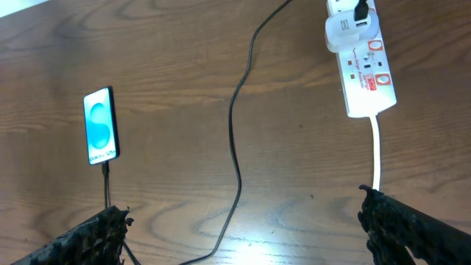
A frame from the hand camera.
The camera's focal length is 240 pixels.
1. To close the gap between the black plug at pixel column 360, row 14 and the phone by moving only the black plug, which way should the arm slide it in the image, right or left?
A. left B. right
A
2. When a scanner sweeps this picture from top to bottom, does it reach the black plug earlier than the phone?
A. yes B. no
A
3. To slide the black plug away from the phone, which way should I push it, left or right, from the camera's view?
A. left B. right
B
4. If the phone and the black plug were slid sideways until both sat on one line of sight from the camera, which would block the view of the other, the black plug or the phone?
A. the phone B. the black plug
B
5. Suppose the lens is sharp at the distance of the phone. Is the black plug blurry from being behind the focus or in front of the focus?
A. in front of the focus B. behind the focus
A
